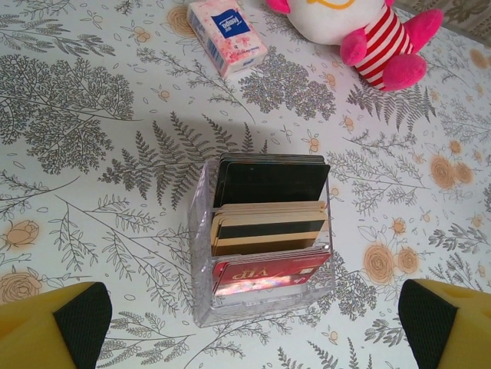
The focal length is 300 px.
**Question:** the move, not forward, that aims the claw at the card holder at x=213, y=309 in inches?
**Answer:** left: 1 inch and down: 4 inches

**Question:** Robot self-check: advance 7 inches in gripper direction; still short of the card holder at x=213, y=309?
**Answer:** no

